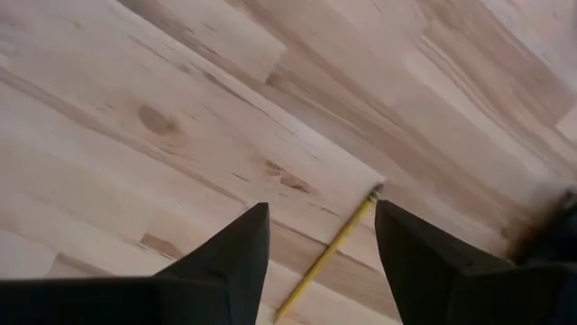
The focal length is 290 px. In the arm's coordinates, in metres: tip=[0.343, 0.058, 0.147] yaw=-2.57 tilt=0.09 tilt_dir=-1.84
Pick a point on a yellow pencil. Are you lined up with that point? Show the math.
Yellow pencil: at (317, 267)
Going straight down, the gripper lands at: (294, 131)
Offset right in the picture ≈ 0.024 m
Offset up in the picture ≈ -0.142 m
Picture right, in the arm's axes = (cos(yaw), sin(yaw)) = (cos(-2.57), sin(-2.57)) = (-0.841, -0.541)
Picture up, in the arm's axes = (-sin(yaw), cos(yaw)) = (0.541, -0.841)
Move = offset right · picture right + offset up · picture up = 0.024 · (-0.841, -0.541) + (-0.142) · (0.541, -0.841) = (-0.097, 0.106) m
Goal = tip + move = (0.343, 0.058) + (-0.097, 0.106) = (0.246, 0.164) m
Length of the move = √((-0.097)² + 0.106²) = 0.144 m
Lined up (within 0.02 m)? 0.144 ≥ 0.02, so no
